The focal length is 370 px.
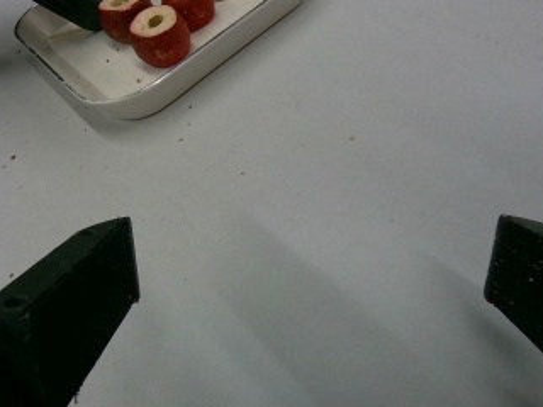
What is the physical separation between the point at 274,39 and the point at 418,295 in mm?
149

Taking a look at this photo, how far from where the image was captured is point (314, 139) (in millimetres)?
152

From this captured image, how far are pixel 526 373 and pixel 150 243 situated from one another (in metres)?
0.126

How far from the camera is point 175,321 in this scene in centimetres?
12.3

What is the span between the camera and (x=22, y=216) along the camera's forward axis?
6.54 inches

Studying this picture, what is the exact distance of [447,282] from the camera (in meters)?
0.110

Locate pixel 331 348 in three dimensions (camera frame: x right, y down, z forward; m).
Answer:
(0.018, 0.043, 0.108)

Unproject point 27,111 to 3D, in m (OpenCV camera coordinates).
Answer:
(-0.139, -0.053, 0.211)

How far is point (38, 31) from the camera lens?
0.242m

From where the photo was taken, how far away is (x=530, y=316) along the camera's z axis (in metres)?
0.076

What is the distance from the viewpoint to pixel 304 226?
132 millimetres

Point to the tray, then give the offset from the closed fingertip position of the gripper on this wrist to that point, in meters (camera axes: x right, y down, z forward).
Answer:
(172, 83), offset (-0.057, -0.062, 0.060)

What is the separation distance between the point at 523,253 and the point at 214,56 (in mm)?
156

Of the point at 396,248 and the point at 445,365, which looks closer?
the point at 445,365

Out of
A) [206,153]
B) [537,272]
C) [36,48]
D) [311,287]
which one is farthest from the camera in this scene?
[36,48]

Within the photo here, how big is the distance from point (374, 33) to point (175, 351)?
16.7 centimetres

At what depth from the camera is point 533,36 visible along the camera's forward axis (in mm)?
156

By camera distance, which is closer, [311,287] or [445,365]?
[445,365]
